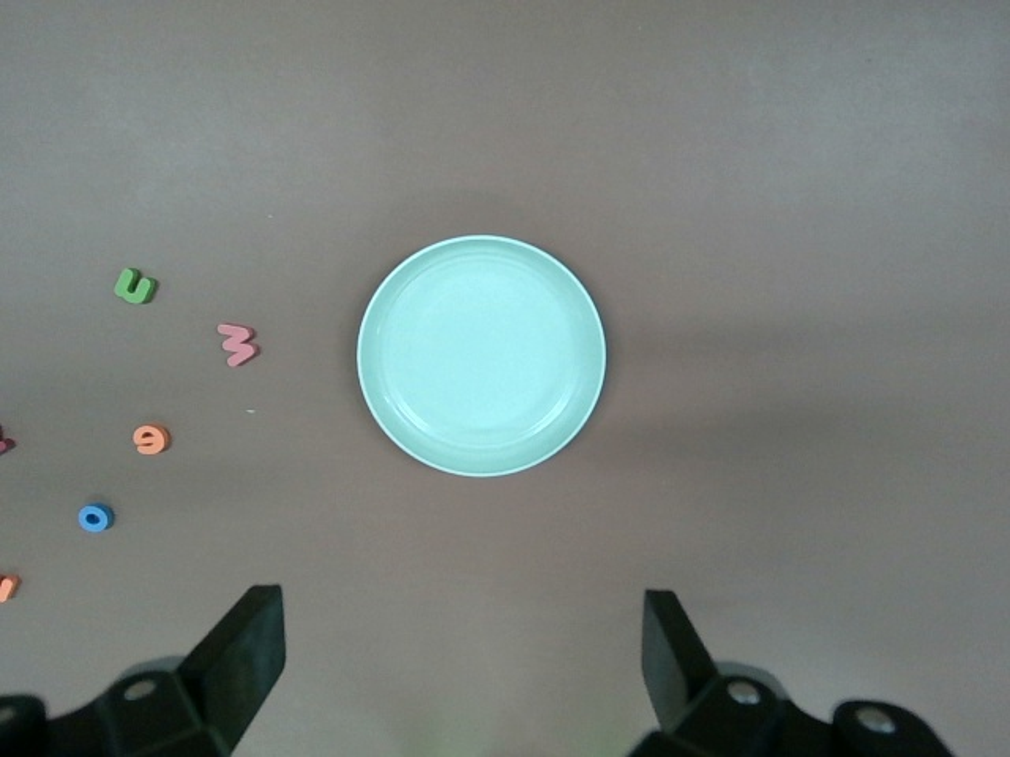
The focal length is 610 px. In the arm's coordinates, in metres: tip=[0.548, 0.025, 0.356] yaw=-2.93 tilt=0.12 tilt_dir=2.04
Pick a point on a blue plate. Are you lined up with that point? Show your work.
Blue plate: pixel (482, 347)
Where the gripper would land: (477, 353)
Offset right in the image ≈ 0.004 m
Offset up in the image ≈ 0.005 m
Image right, in the arm's axes = (cos(yaw), sin(yaw)) = (cos(-2.93), sin(-2.93)) = (-0.978, -0.210)
Image up, in the arm's axes = (-sin(yaw), cos(yaw)) = (0.210, -0.978)
Move = offset right × image right + offset up × image up = 0.004 × (-0.978, -0.210) + 0.005 × (0.210, -0.978) = (-0.003, -0.006) m
Target = tip + move = (0.548, 0.025) + (-0.003, -0.006) = (0.545, 0.019) m
Length of the move = √((-0.003)² + (-0.006)²) = 0.007 m
Lined up (within 0.02 m)? 0.007 < 0.02, so yes
